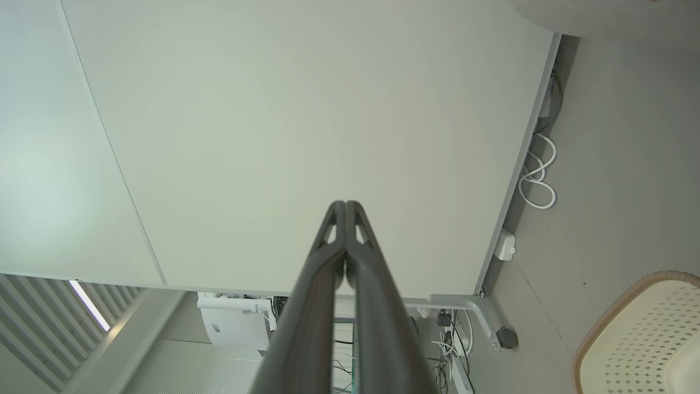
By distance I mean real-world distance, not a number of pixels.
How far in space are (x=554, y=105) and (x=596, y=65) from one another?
13.5 cm

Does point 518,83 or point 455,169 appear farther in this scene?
point 455,169

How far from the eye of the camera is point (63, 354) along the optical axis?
2407mm

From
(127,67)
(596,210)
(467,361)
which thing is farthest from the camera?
(467,361)

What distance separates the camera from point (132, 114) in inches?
27.51

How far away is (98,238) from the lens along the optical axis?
3.008 feet

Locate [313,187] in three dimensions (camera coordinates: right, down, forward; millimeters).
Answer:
(-101, -21, 798)

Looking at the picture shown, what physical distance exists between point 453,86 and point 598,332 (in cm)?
55.6

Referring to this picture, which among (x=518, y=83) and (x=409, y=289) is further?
(x=409, y=289)

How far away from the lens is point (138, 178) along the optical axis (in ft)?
2.609

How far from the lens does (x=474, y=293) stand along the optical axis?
99.7 cm

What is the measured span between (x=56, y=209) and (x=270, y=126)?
2.702ft

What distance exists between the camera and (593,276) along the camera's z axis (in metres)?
0.565

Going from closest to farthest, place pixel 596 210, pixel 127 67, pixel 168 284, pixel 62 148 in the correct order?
pixel 596 210 → pixel 127 67 → pixel 62 148 → pixel 168 284

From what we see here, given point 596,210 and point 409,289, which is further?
point 409,289

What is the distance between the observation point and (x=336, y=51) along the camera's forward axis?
622 mm

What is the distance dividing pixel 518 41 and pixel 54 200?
143.1 centimetres

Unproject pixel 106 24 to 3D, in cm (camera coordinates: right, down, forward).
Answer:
(-56.1, -39.7, 59.4)

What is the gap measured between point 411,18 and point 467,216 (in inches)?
22.46

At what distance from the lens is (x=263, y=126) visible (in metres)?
0.712

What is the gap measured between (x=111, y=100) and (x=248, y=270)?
65.1 cm

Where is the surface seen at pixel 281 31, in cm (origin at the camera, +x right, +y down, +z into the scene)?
(-14.8, -37.2, 60.4)

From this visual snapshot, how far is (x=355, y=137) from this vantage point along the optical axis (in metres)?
0.720
